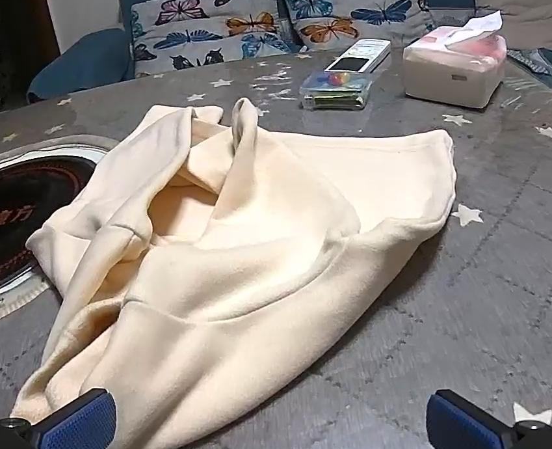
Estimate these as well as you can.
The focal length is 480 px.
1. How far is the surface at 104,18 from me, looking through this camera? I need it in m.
2.036
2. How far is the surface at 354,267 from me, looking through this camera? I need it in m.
0.214
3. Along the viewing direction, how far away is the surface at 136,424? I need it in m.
0.166
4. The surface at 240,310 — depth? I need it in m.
0.211
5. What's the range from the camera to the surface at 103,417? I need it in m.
0.114
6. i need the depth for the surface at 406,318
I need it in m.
0.229
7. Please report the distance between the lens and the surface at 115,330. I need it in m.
0.178
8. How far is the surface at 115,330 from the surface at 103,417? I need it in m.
0.067
